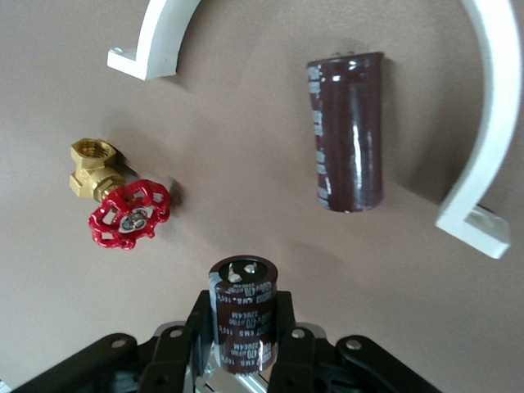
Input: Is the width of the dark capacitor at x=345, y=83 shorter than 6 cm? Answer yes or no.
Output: Yes.
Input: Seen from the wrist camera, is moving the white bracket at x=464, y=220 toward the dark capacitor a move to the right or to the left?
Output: Left.
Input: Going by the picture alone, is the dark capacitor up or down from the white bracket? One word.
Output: Up.
